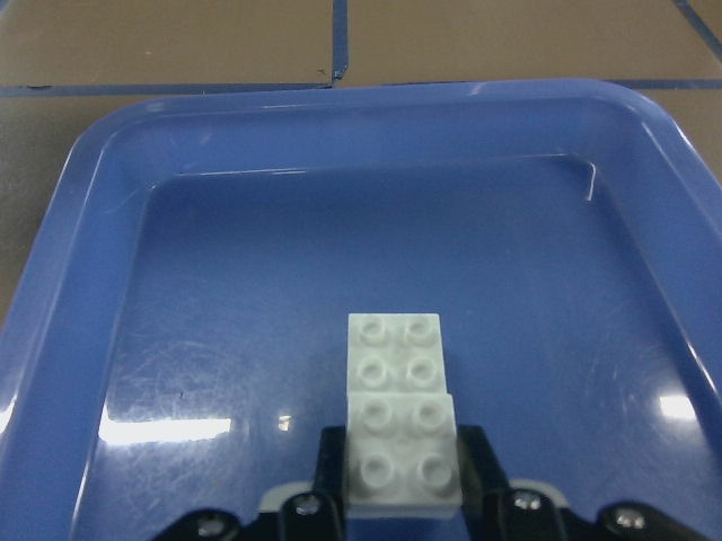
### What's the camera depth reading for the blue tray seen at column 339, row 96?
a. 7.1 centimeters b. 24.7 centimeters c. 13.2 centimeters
b. 24.7 centimeters

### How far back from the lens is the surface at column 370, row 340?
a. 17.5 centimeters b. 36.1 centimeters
a. 17.5 centimeters

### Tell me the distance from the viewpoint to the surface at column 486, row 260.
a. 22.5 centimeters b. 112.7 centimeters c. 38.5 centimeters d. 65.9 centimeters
a. 22.5 centimeters

